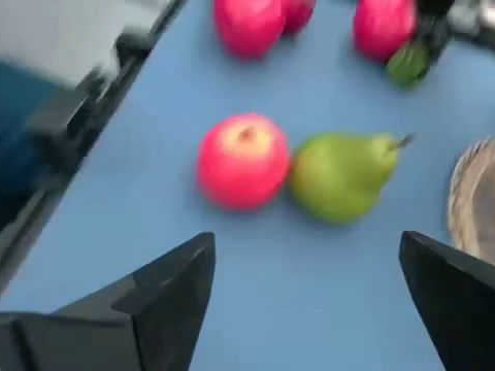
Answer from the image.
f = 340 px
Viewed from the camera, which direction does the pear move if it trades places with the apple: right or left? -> left
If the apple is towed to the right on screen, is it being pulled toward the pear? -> yes
